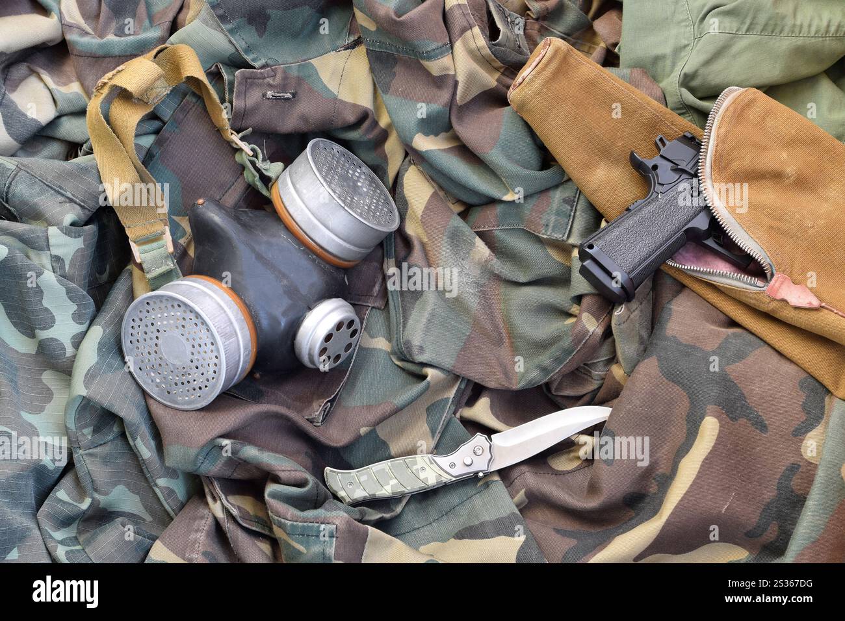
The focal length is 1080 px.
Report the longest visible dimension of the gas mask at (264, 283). I'd guess 23.6 cm.
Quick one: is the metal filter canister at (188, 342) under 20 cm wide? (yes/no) yes
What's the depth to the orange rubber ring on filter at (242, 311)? That's 79.3 cm.
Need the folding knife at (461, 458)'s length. Roughly 22.0 cm at its longest.
